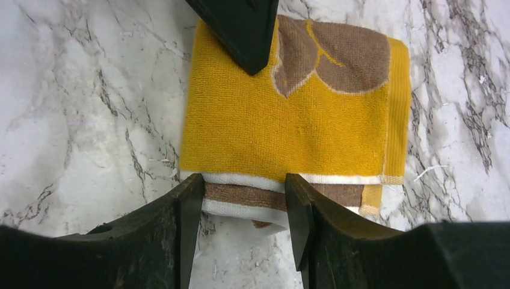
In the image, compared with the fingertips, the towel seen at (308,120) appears higher.
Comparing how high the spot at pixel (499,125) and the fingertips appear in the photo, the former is higher.
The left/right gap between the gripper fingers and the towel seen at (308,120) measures 4.0 cm right.
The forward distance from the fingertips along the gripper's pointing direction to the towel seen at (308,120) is 3.7 cm.
